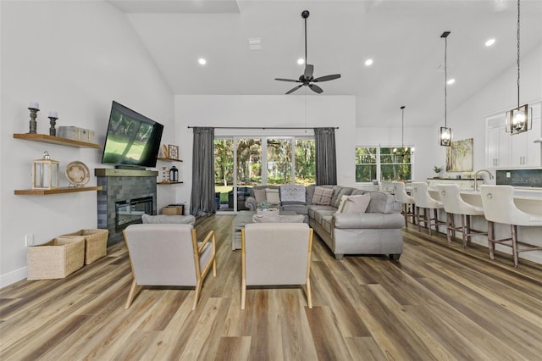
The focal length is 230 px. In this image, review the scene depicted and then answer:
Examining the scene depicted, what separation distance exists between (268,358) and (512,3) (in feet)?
21.6

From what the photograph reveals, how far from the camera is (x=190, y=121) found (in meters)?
6.43

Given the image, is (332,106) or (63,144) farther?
(332,106)

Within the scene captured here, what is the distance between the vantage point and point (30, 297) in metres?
2.18

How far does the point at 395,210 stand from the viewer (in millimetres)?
3217

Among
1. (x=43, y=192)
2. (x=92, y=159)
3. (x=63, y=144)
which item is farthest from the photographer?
(x=92, y=159)

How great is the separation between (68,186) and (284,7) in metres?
4.44

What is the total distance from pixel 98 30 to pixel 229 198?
4.53 m

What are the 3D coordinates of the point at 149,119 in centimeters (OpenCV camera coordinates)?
(-242, -121, 454)

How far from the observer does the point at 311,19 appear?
167 inches

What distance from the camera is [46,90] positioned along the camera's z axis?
2.82 m

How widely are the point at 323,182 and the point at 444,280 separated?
13.3 ft

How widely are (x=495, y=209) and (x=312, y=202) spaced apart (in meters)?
3.25

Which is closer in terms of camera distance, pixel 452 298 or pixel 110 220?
pixel 452 298

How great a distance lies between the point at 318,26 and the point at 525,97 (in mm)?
5213

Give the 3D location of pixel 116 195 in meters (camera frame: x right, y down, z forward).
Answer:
(-2.62, 0.25, 3.86)

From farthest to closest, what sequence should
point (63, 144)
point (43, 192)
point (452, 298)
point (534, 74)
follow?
point (534, 74) > point (63, 144) > point (43, 192) > point (452, 298)

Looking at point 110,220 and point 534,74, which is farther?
point 534,74

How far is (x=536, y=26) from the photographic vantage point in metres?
4.64

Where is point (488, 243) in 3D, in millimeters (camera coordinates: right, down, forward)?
(3317, 964, 3480)

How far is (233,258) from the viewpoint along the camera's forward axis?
3.17 meters

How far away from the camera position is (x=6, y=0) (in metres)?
2.39

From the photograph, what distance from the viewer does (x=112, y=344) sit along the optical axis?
1.56 meters
